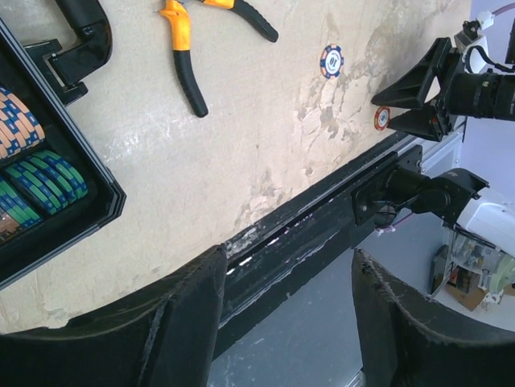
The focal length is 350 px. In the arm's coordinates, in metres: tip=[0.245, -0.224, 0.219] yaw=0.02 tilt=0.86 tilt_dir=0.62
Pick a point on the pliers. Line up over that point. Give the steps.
Pliers: pixel (185, 68)
Going straight down, the gripper lands at: (120, 153)
Error right in the image ≈ 0.058 m
Error up in the image ≈ 0.066 m
Image right, in the arm's axes = (cos(yaw), sin(yaw)) = (cos(0.02), sin(0.02)) = (1.000, 0.020)
Image up, in the arm's axes = (-sin(yaw), cos(yaw)) = (-0.020, 1.000)
Move = error right · image right + error up · image up = 0.058 · (1.000, 0.020) + 0.066 · (-0.020, 1.000) = (0.057, 0.067) m
Target = tip + move = (0.245, -0.224) + (0.057, 0.067) = (0.302, -0.157) m
Distance to move = √(0.057² + 0.067²) = 0.088 m
Already lined up (within 0.02 m)? 0.088 ≥ 0.02, so no
